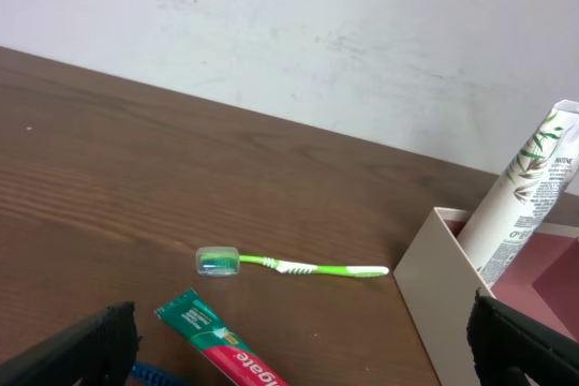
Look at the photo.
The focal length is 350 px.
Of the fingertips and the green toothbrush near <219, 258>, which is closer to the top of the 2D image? the green toothbrush near <219, 258>
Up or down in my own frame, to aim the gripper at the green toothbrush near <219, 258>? down
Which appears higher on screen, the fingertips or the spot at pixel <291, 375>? the fingertips
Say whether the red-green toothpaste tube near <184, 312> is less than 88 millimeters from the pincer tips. nope
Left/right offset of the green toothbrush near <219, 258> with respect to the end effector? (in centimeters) left by 6.8 centimeters
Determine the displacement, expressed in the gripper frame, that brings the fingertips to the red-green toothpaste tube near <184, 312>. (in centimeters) left by 8.3 centimeters, down by 12.0 centimeters, forward by 12.2 centimeters
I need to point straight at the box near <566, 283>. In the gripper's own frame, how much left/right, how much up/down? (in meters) right by 0.288 meters, down by 0.175 meters
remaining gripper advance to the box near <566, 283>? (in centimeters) 21.8 centimeters
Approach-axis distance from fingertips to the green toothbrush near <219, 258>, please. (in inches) 7.1 inches
